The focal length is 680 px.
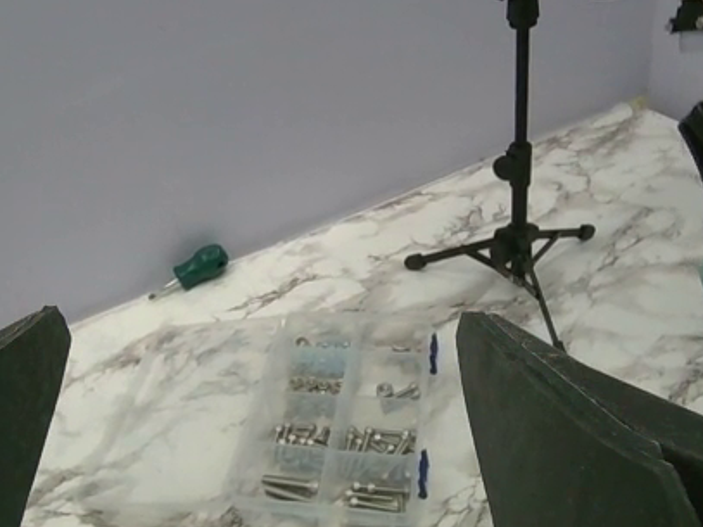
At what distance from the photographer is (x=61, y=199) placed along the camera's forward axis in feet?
2.114

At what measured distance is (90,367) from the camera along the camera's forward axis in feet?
2.160

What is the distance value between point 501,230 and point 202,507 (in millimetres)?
361

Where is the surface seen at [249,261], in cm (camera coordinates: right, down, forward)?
(-11.7, -0.2, 76.6)

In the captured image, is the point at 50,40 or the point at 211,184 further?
the point at 211,184

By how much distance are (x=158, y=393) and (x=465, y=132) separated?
48.6 cm

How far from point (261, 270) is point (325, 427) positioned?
24.2 centimetres

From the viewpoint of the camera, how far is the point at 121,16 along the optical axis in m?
0.587

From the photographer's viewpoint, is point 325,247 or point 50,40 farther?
point 325,247

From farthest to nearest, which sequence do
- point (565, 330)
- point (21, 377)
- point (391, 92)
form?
point (391, 92) > point (565, 330) > point (21, 377)

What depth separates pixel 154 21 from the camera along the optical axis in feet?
1.979

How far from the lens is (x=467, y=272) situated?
709 millimetres

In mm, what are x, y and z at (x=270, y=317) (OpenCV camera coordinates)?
(-83, 54, 688)

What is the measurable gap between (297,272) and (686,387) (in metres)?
0.382

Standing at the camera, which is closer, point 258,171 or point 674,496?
point 674,496

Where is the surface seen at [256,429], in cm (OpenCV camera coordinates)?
(-8.1, 14.0, 57.3)

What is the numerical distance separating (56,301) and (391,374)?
0.359 metres

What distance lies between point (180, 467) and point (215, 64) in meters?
0.377

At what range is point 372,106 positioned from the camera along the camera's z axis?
2.509ft

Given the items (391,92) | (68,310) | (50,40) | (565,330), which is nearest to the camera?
(50,40)

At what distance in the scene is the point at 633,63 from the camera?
3.058 feet

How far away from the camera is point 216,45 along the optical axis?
2.112 ft

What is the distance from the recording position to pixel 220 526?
0.507 metres
